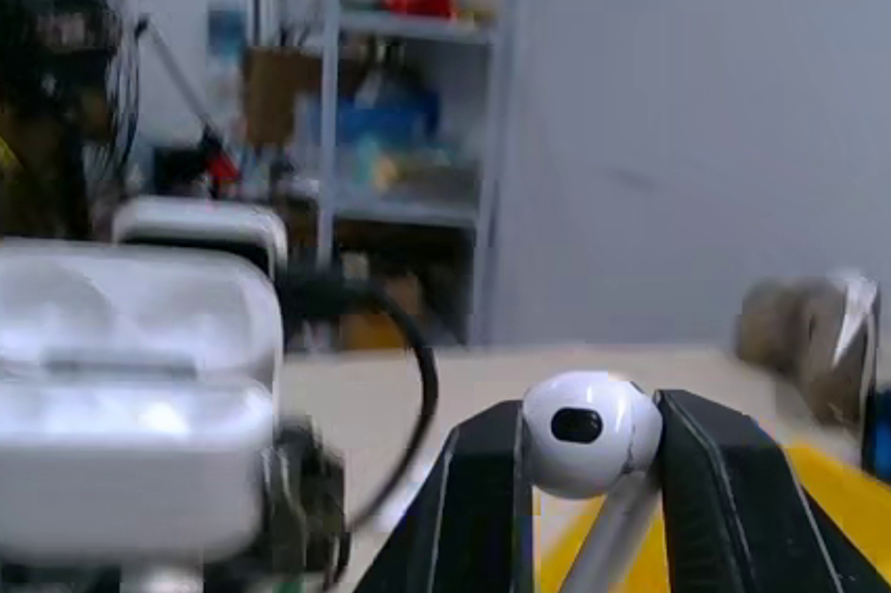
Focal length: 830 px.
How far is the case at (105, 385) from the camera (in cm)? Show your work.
True span ≈ 5.4 cm
Edge pixels: (95, 562), (113, 248)
Span in pixels = √((113 - 95)² + (562 - 248)²) = 315 px
Distance from the camera = focal length × true span / span in pixels = 830 × 5.4 / 315 = 14.2 cm
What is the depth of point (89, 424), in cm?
13.2
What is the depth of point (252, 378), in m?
0.147
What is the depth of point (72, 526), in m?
0.136
